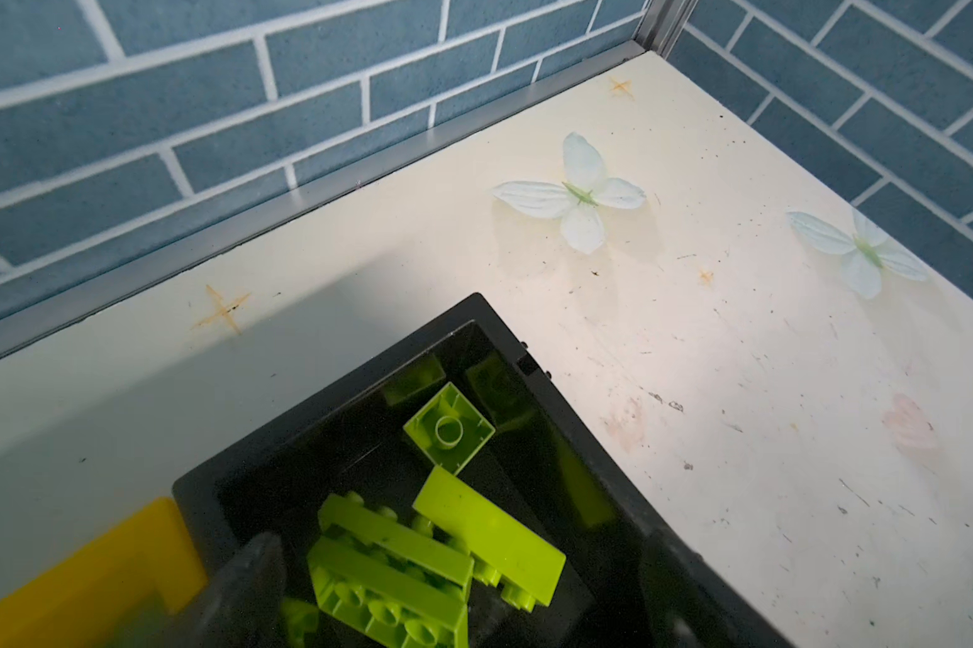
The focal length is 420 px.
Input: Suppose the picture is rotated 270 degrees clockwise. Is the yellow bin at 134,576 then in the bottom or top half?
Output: Bottom.
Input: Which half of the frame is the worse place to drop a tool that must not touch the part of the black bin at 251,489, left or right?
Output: Left.
